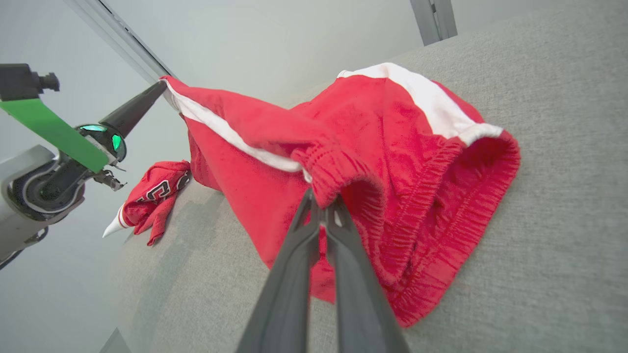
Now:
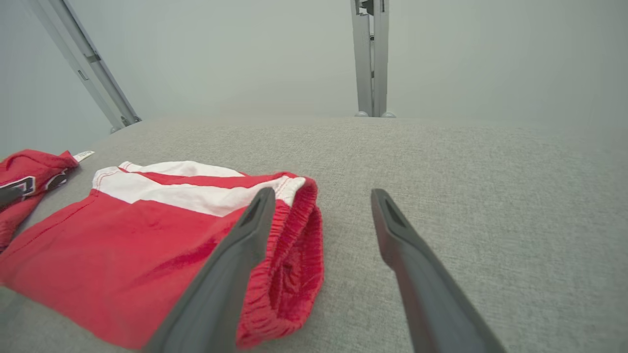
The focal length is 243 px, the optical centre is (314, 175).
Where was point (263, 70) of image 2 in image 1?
[316, 44]
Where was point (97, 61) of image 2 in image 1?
hidden
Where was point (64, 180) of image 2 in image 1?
[187, 180]
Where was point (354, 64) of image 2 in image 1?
out of view
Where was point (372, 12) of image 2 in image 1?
out of view
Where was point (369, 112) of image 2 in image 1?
hidden
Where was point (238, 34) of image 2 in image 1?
[285, 18]
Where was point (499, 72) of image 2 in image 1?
out of view
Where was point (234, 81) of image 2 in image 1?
[292, 66]
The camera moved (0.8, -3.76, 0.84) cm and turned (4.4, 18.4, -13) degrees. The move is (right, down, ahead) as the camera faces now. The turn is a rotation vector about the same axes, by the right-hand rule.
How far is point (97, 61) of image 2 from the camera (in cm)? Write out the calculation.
Same point in image 1: hidden, so can't triangulate
Estimated depth ≈ 87.7 cm
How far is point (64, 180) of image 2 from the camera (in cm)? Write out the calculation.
Same point in image 1: (187, 180)
Lens distortion: too large to triangulate
Estimated depth ≈ 35.1 cm
